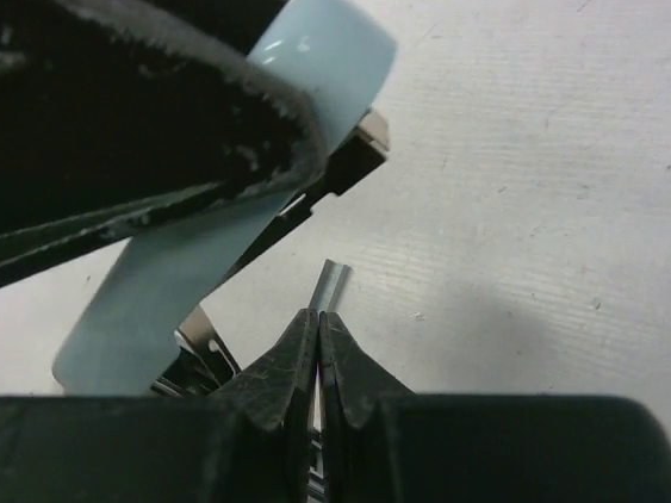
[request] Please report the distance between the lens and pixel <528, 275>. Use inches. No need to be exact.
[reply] I'd say 9 in.
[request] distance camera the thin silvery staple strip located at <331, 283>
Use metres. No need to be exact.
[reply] The thin silvery staple strip located at <331, 283> sits about 0.27 m away.
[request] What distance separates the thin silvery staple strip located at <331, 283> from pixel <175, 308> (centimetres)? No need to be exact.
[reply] Roughly 18 cm in a straight line.
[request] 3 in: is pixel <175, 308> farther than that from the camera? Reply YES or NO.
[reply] YES
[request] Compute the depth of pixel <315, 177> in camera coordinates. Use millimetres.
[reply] 66 mm from the camera.
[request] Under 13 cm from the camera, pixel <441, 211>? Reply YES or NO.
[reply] NO
